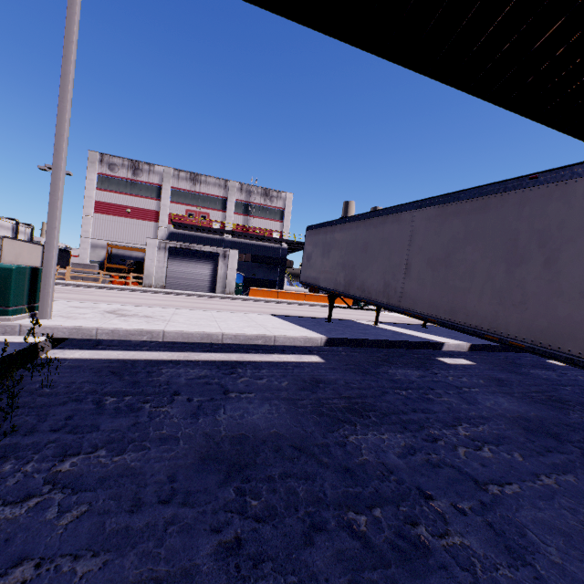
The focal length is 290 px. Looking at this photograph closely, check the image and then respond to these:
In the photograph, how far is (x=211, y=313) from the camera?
35.0 ft

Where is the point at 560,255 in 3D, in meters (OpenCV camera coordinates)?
(3.95, -0.53, 4.29)

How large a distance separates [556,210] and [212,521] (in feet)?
19.4

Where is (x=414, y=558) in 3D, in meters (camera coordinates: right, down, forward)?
(0.94, 2.05, 2.25)

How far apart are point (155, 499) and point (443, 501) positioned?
2.71 meters

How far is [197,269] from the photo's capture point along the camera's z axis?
30.8 m

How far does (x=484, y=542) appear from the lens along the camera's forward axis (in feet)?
8.12

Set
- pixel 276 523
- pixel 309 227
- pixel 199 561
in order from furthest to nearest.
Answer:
pixel 309 227 > pixel 276 523 > pixel 199 561

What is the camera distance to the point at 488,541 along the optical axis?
2488 mm

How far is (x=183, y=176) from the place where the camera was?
37.2m

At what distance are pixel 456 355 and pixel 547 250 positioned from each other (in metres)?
5.99

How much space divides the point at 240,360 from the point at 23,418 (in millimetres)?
3618

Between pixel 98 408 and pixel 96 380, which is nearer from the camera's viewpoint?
pixel 98 408

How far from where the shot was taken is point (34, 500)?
2359 millimetres

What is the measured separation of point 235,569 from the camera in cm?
201

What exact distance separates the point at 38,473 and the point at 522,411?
23.7ft

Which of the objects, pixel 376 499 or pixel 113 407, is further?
pixel 113 407

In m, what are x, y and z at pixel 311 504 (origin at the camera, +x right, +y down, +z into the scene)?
(0.18, 1.94, 2.66)

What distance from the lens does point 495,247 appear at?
206 inches

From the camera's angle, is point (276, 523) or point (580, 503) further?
point (580, 503)

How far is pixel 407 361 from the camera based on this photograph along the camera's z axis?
26.4 feet

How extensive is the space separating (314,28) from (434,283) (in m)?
5.21

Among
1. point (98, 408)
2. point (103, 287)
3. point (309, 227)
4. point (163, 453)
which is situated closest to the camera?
point (163, 453)
